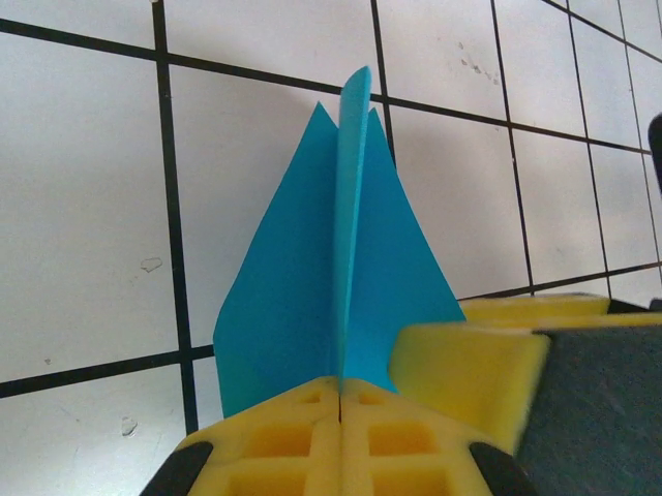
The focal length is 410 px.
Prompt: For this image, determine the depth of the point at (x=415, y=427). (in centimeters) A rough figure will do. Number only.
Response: 7

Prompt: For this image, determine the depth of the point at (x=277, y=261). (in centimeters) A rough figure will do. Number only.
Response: 13

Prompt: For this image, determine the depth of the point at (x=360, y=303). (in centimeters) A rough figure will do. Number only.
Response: 13

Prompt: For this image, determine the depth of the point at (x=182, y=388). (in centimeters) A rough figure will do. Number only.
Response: 13

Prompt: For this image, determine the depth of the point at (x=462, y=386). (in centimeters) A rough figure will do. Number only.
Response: 9

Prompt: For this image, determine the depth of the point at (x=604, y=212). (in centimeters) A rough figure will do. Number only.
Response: 31

